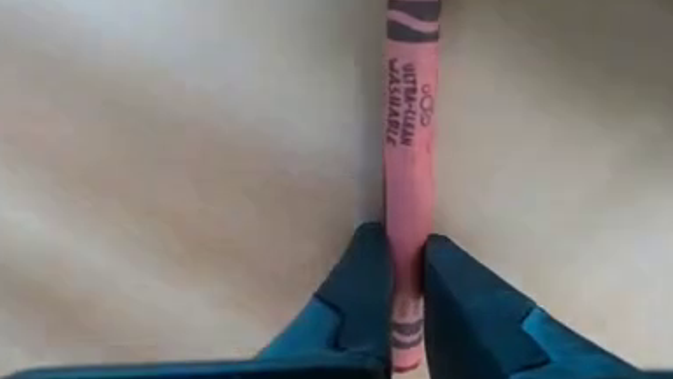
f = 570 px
Q1. Distance, the spot at pixel (x=305, y=55) to the spot at pixel (x=107, y=348)? (Unit: millimeters) Just the number.
A1. 90

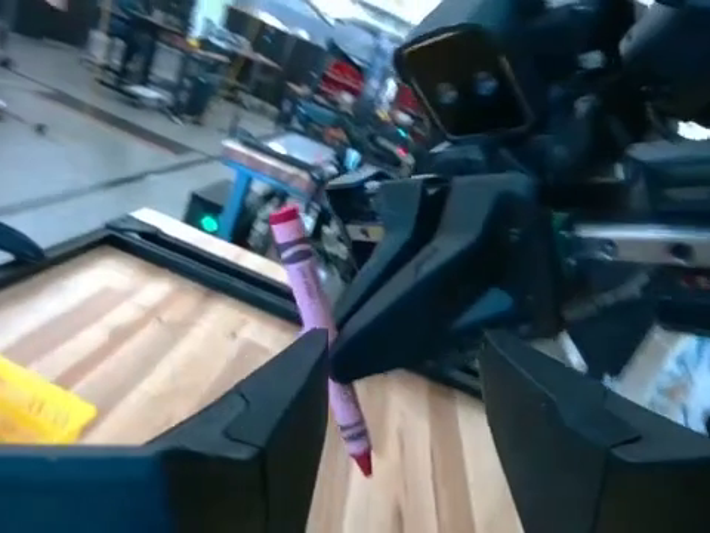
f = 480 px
Q2. Distance, the spot at pixel (x=559, y=30) to the spot at pixel (x=487, y=139)? (Unit: millimeters) Just the number.
A2. 44

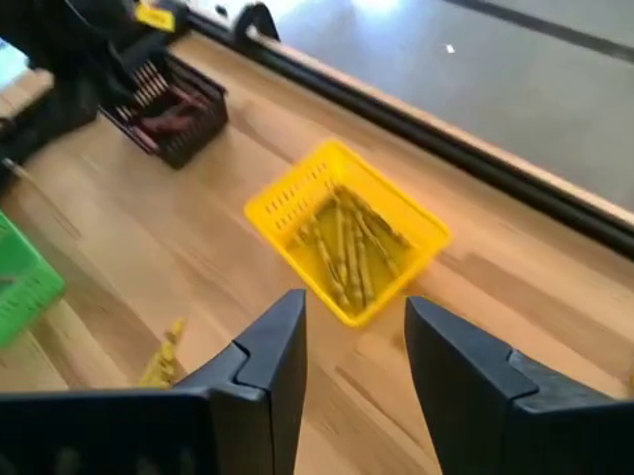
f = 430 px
Q3. Distance, the spot at pixel (x=246, y=42) to the spot at pixel (x=258, y=244)? (Unit: millimeters) Just the number.
A3. 305

